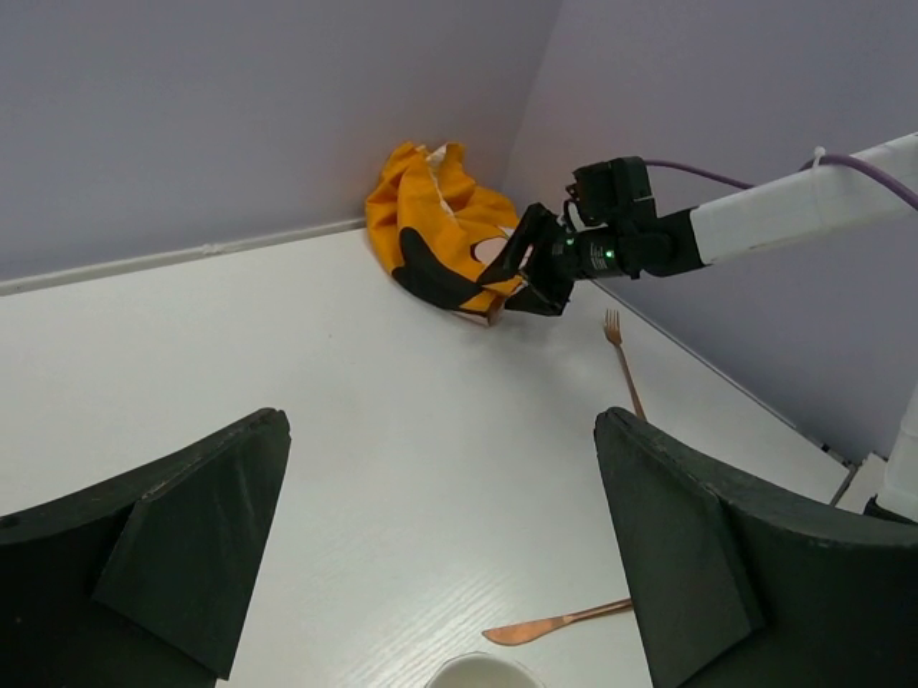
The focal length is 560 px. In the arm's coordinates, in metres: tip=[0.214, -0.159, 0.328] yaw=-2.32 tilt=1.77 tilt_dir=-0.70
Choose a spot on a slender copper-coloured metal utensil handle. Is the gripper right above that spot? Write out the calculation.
Slender copper-coloured metal utensil handle: pixel (518, 634)
Spot straight below the gripper: below the image
Offset right in the image ≈ 0.132 m
Offset up in the image ≈ 0.096 m
Image right, in the arm's axes = (cos(yaw), sin(yaw)) = (cos(-2.32), sin(-2.32)) = (-0.681, -0.732)
Image up, in the arm's axes = (-sin(yaw), cos(yaw)) = (0.732, -0.681)
Move = offset right × image right + offset up × image up = 0.132 × (-0.681, -0.732) + 0.096 × (0.732, -0.681) = (-0.020, -0.162) m
New position = tip + move = (0.214, -0.159) + (-0.020, -0.162) = (0.194, -0.321) m
Distance to move = √((-0.020)² + (-0.162)²) = 0.163 m
Lined up (within 0.02 m)? 0.163 ≥ 0.02, so no
